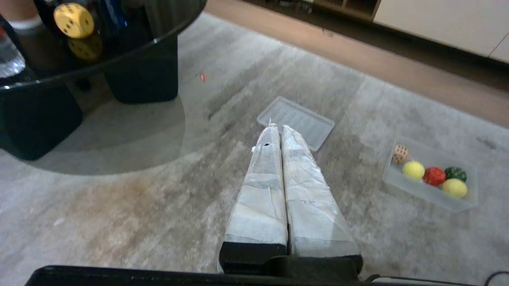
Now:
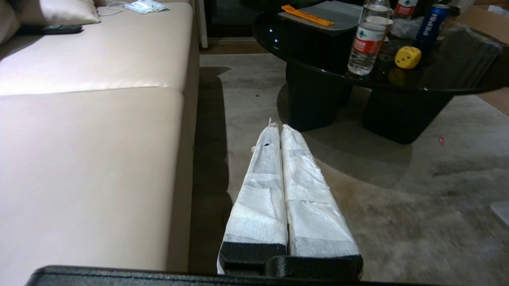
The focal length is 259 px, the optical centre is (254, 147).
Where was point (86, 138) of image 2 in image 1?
out of view
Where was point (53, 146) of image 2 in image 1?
out of view
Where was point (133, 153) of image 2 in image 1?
out of view
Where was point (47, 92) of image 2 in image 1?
out of view
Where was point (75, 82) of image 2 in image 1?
out of view
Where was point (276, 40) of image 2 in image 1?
out of view
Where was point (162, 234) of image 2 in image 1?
out of view
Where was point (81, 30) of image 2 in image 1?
out of view
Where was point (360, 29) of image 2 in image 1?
out of view
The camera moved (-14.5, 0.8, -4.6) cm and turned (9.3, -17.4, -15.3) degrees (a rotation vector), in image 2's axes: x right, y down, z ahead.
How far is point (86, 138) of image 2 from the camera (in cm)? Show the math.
In image 1: out of view, so can't triangulate
Estimated depth ≈ 47.0 cm
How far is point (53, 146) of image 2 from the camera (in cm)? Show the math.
In image 1: out of view, so can't triangulate
Estimated depth ≈ 44.7 cm
